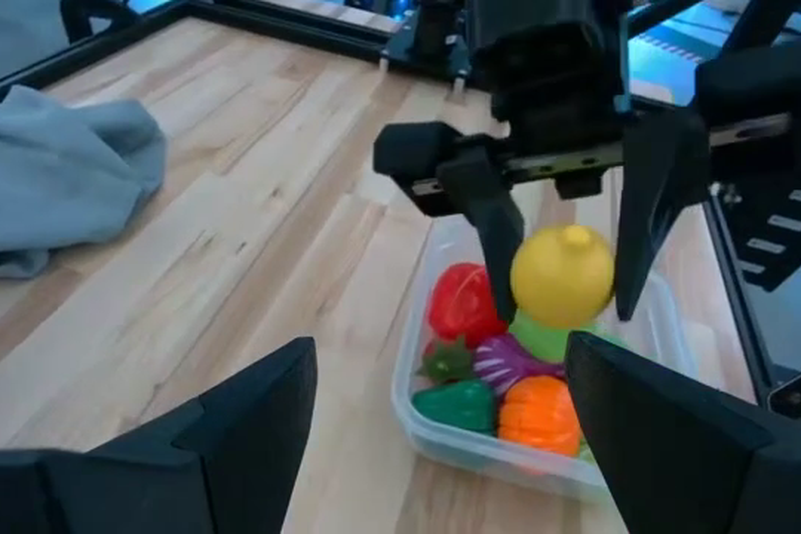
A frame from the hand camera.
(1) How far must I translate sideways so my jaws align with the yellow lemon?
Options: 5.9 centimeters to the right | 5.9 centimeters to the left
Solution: 5.9 centimeters to the right
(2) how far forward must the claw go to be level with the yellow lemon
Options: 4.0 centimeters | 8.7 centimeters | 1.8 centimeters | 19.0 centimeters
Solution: 8.7 centimeters
